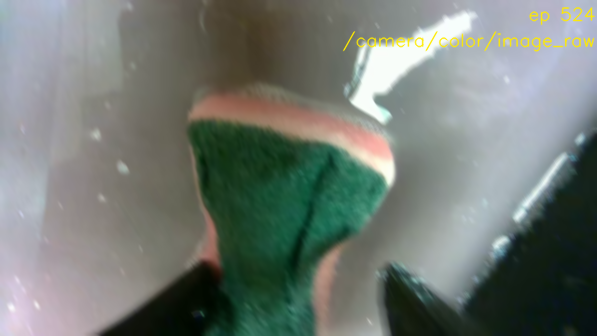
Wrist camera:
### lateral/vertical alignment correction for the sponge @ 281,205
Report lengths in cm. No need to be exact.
left: 0, up: 3

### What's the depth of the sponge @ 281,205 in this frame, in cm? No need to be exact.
7

